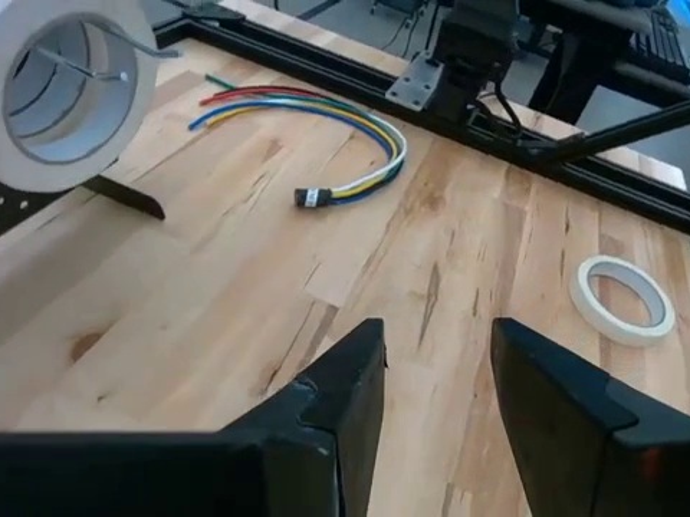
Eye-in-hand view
[request] Along the tool's pointing axis, how far past the tip is the white tape roll at (624, 332)? Answer in centimeters. Round it. Leave out the unit.
[reply] 28
[request] what sideways move puts the gripper in line with the white tape roll at (624, 332)? Answer in centimeters. Round it. Leave out the unit. Use signs: + is right.
[reply] +19
[request] Would you say the small connector at (312, 198) is less than 60 cm from the gripper's fingertips?
[reply] Yes.
